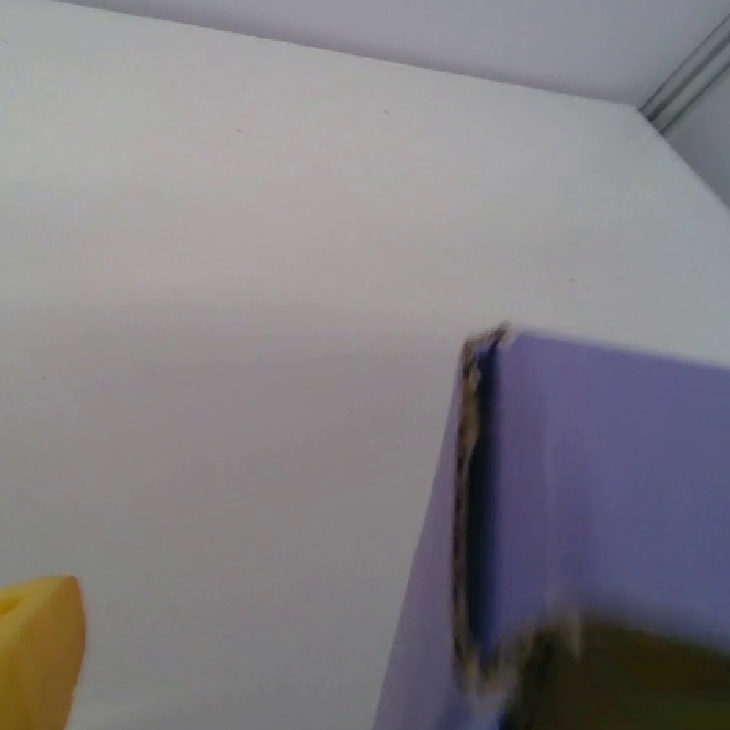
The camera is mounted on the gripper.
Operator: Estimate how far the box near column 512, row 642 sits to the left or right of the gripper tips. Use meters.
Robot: 0.028 right
